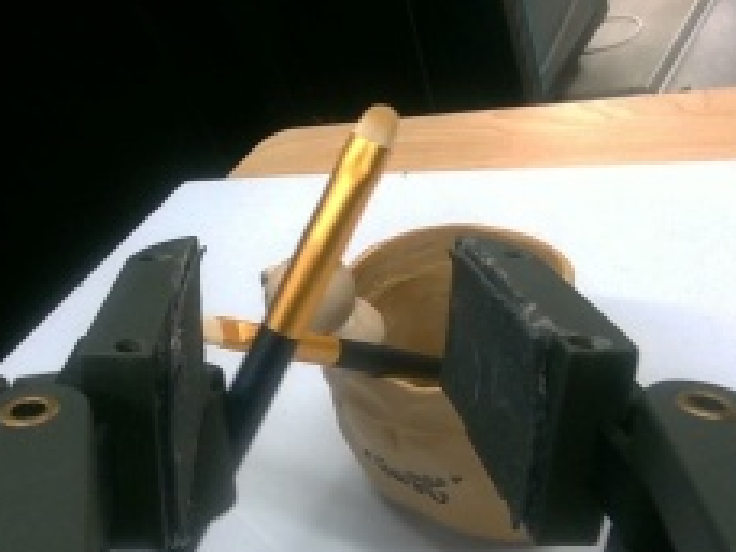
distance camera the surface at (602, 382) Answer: 3.2 in.
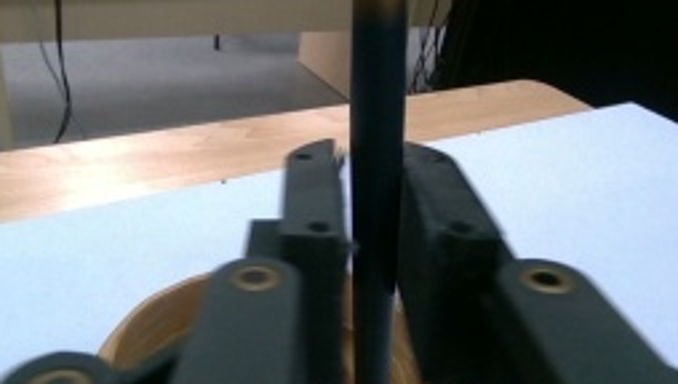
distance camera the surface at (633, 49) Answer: 45.0 in.
